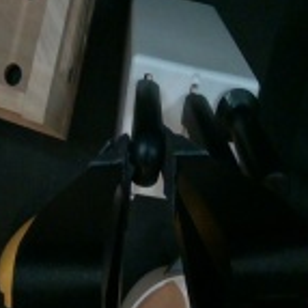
### Which of these two is further from the camera: the surface at [72, 294], the surface at [82, 57]?
the surface at [82, 57]

### Tell me the distance from the viewpoint to the surface at [74, 108].
30.0 cm

### distance camera the surface at [74, 252]
7.4 cm

### How much distance lies between the surface at [160, 242] and the surface at [184, 87], point to point?
15.2 cm

### Which is the far one, the surface at [160, 242] or the surface at [184, 87]?
the surface at [160, 242]

